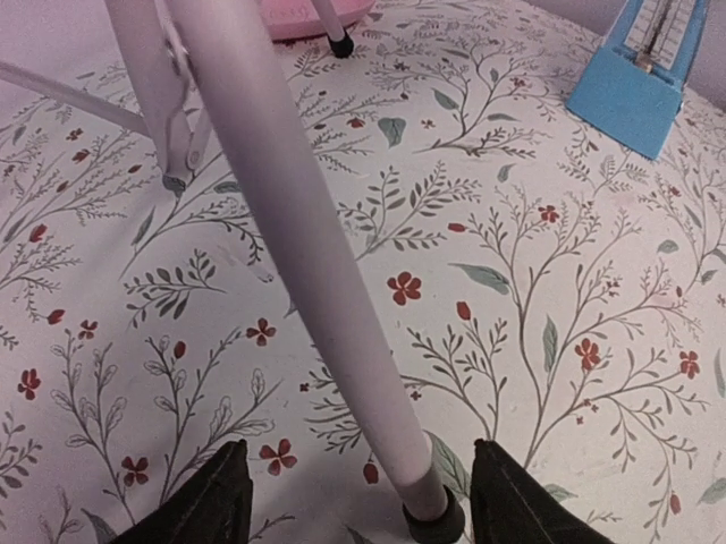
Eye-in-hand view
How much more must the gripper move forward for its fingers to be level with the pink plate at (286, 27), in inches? Approx. 11.9 inches
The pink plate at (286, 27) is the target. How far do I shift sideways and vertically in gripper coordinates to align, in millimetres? 68 millimetres to the left, 154 millimetres up
